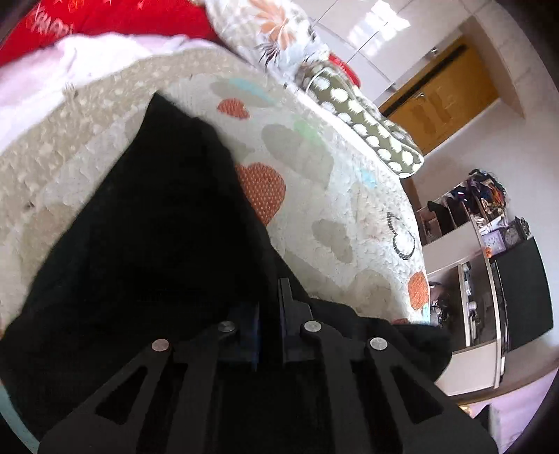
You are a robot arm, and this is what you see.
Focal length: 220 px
Find the black pants. Give the pixel, then the depth in inches. If it isn't there, say 'unknown'.
(157, 227), 5.6 inches
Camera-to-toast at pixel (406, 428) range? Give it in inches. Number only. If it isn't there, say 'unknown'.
unknown
